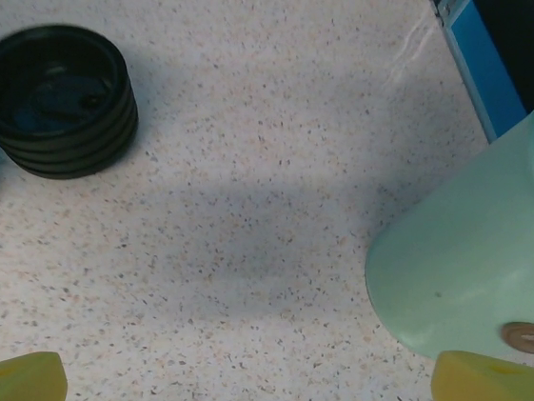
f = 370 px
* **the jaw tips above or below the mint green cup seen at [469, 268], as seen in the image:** below
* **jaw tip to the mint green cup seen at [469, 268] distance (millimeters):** 131
